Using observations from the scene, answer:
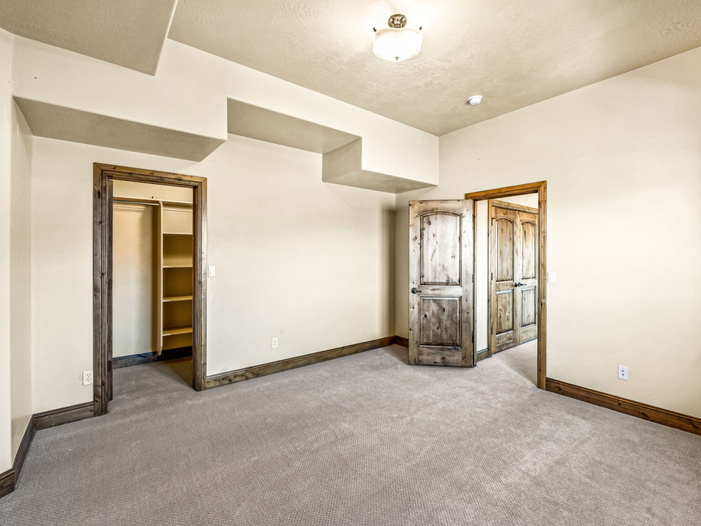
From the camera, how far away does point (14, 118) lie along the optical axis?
217 centimetres

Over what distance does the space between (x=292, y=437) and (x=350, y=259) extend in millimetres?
2634

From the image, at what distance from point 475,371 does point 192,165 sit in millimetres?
3871

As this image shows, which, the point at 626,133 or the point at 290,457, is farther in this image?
the point at 626,133

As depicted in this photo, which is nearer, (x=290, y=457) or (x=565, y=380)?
(x=290, y=457)

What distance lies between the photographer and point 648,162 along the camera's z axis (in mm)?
2818

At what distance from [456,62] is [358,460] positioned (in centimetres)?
316

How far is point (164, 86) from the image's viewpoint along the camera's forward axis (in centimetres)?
264

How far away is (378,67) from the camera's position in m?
2.93

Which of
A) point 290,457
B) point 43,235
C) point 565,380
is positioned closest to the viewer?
point 290,457

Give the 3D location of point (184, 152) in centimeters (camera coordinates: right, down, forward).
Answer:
(-153, -102, 317)

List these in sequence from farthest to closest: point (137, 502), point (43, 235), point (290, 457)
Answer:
1. point (43, 235)
2. point (290, 457)
3. point (137, 502)

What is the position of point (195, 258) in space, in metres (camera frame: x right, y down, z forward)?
(-1.56, -0.05, 3.48)

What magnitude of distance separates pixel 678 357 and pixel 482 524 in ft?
7.50

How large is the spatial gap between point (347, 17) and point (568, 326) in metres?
3.34

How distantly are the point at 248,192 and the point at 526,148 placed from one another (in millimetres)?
3094

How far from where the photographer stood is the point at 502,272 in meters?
4.78

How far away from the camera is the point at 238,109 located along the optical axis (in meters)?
3.13

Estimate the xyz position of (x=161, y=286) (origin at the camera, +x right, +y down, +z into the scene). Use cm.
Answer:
(-240, 30, 438)

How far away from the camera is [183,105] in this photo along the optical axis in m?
2.72

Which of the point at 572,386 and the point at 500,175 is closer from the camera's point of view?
the point at 572,386

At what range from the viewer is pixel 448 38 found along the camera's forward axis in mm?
2524

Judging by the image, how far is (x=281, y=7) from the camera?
2244mm
